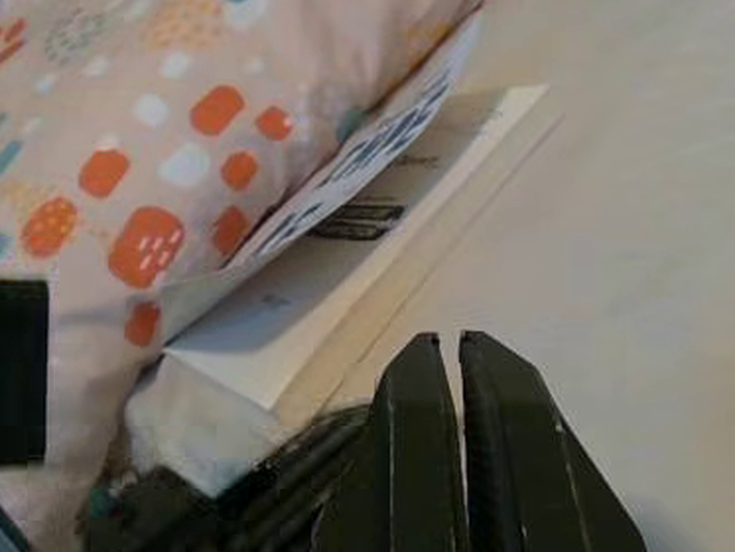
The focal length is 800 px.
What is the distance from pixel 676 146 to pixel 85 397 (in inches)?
12.35

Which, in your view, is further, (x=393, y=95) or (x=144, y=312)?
(x=393, y=95)

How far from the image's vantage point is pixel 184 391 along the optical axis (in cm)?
40.5

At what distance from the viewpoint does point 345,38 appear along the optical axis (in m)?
0.51

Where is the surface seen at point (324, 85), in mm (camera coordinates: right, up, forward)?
(-27, 118, 494)

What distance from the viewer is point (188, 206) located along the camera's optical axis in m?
0.45

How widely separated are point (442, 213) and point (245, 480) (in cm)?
16.3

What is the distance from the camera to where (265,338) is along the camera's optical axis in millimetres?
369

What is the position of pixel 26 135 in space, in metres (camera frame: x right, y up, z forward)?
(-0.210, 0.087, 0.489)

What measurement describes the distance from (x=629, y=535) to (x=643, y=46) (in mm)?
337

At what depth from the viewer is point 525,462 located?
0.257 ft

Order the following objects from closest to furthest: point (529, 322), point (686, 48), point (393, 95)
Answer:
point (529, 322)
point (686, 48)
point (393, 95)

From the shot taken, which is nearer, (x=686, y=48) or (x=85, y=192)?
(x=686, y=48)

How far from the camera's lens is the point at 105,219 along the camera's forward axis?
1.456 ft

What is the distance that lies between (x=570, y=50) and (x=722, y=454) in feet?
0.92

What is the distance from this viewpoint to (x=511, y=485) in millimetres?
77

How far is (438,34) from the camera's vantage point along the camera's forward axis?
552 mm

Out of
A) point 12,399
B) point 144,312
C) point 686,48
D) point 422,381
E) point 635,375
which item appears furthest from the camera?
point 144,312

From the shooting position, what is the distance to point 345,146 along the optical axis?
498 millimetres

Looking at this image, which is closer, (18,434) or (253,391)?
(18,434)

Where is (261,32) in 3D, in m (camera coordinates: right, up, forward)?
(-0.067, 0.153, 0.498)

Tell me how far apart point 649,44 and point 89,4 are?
39.7cm

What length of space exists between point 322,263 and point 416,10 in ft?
0.77
